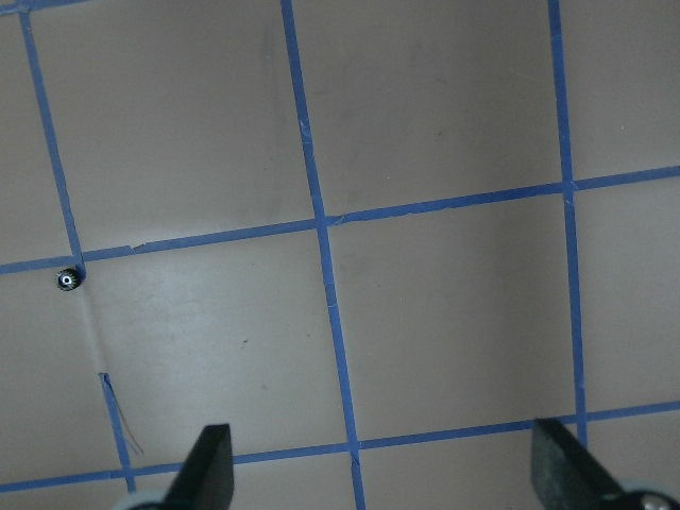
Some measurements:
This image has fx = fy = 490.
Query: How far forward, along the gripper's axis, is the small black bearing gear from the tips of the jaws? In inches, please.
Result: 13.0
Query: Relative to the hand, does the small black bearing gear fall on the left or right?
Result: left
